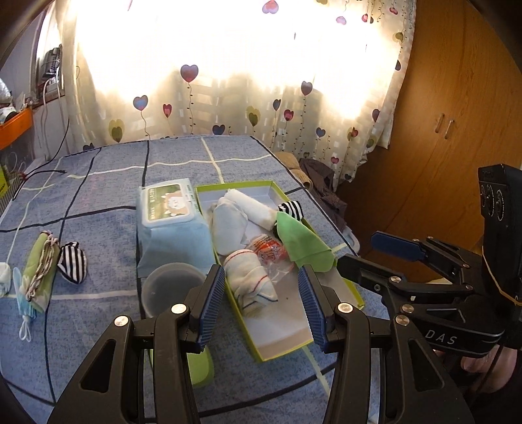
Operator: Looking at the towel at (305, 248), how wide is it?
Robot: 0.048 meters
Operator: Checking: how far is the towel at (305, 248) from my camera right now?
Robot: 0.270 meters
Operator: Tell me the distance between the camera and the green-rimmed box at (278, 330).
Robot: 0.209 meters
